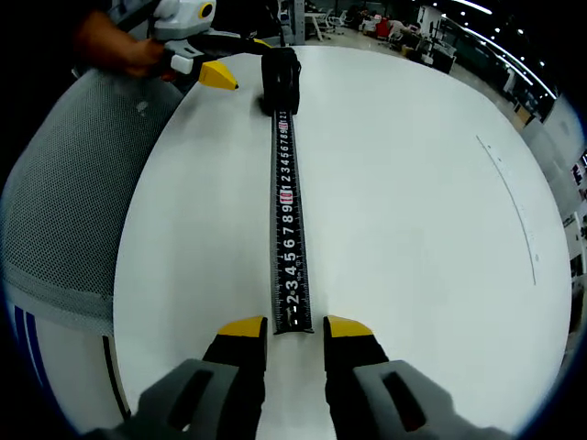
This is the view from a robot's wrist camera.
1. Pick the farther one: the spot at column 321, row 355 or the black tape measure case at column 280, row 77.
black tape measure case at column 280, row 77
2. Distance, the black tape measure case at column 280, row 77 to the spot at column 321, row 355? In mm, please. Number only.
274
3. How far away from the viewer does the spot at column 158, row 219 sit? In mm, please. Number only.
170
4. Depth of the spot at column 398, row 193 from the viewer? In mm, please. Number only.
171
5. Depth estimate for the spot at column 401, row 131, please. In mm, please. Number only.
211
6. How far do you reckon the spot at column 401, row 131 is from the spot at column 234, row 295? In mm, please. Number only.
274
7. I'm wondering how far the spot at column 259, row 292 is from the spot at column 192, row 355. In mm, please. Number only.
84
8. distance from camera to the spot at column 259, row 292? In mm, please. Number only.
140
